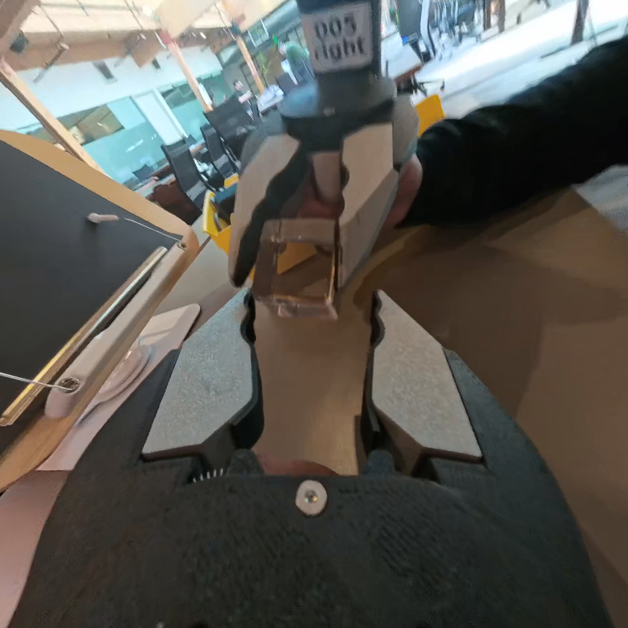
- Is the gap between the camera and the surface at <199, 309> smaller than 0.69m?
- yes
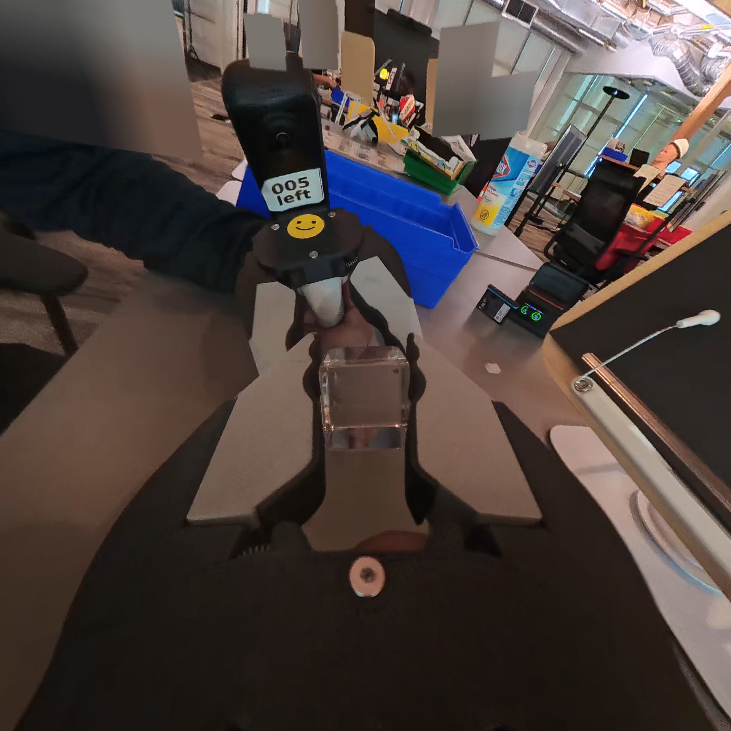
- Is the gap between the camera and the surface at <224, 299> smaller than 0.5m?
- yes
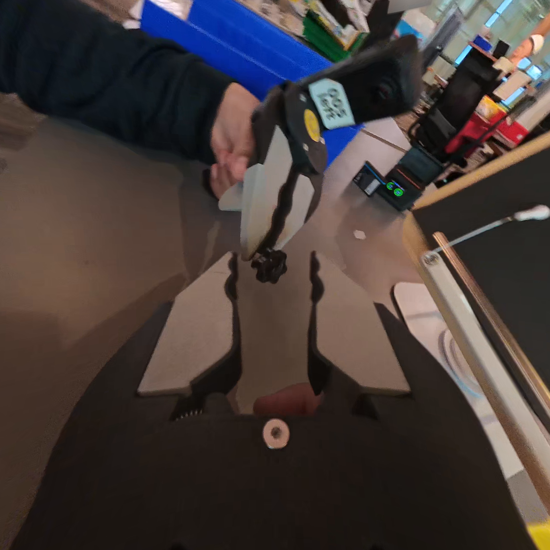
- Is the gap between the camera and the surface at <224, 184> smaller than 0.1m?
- no
